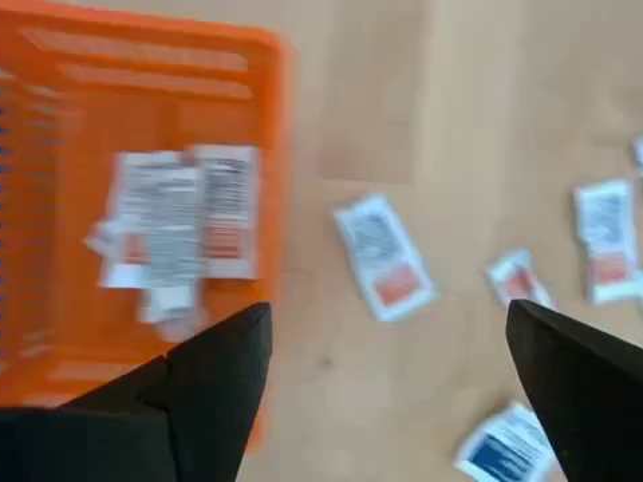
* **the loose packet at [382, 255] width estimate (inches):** 1.3
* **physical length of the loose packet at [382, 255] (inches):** 2.5
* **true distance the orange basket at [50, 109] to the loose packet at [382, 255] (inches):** 6.4
